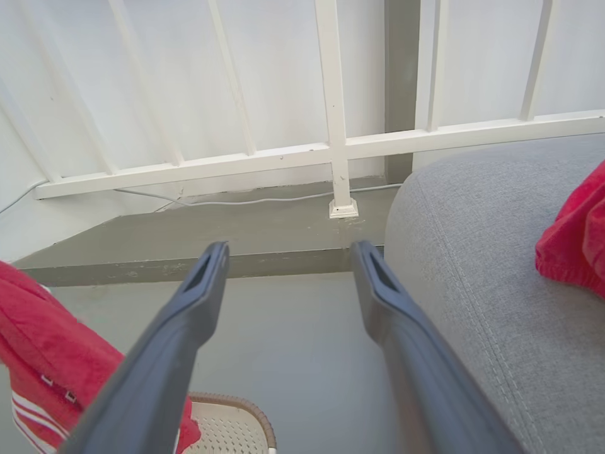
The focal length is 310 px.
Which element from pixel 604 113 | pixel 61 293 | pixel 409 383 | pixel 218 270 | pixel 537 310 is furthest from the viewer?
pixel 61 293

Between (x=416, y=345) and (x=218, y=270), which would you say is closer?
(x=416, y=345)

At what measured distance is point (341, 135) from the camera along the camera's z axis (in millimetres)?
675

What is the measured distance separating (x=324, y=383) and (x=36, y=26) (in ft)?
3.21

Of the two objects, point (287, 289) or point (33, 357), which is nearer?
point (33, 357)

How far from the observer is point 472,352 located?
0.735 ft

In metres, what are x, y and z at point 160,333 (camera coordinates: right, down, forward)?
(-0.033, 0.025, 0.070)

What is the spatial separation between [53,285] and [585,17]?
1.47 meters

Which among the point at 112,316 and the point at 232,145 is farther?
the point at 232,145

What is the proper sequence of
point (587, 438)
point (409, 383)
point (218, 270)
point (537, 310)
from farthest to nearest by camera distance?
point (537, 310), point (587, 438), point (218, 270), point (409, 383)

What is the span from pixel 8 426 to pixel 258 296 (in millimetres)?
542

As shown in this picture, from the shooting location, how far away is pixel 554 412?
0.17 metres

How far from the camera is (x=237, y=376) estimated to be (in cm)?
55.4

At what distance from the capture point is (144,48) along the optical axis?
799 mm

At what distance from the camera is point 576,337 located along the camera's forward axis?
0.630ft

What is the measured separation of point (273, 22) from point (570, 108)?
2.410 feet

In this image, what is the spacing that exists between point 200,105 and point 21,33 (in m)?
0.45

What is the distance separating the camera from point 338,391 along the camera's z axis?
510mm

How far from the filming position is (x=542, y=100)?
2.391 feet

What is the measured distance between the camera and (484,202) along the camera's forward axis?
31.4 centimetres

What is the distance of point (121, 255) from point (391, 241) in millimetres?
713

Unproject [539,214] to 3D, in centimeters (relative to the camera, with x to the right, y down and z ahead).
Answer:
(20.5, -1.1, 27.5)

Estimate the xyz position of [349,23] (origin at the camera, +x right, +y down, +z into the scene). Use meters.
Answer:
(0.116, -0.498, 0.749)
